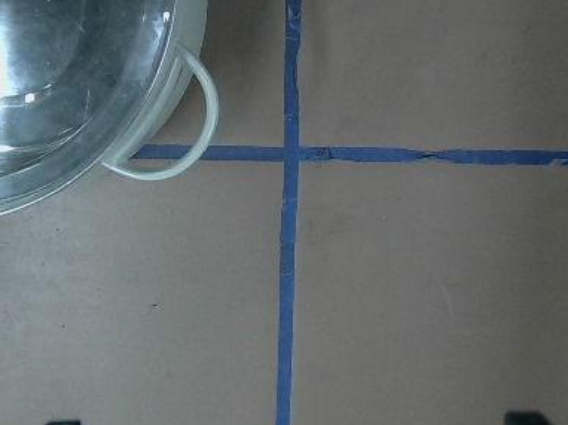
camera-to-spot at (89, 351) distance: 49.1cm.
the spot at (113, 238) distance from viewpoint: 47.5cm.
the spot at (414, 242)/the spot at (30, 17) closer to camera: The spot at (30, 17).
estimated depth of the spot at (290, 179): 46.9cm.
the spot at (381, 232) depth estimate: 47.8cm.
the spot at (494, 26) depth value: 45.3cm.
